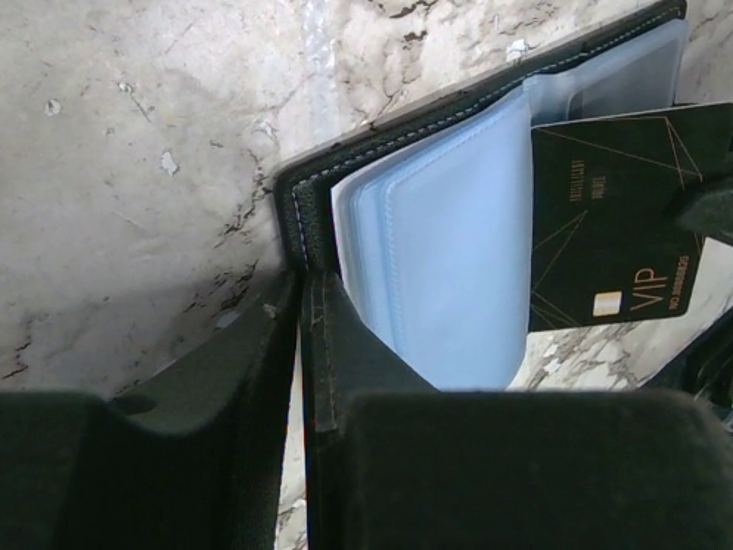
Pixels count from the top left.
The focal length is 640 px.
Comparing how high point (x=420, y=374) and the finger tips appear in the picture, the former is lower.
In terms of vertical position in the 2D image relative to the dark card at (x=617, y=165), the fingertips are further down.
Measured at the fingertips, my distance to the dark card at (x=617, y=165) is 4 inches.
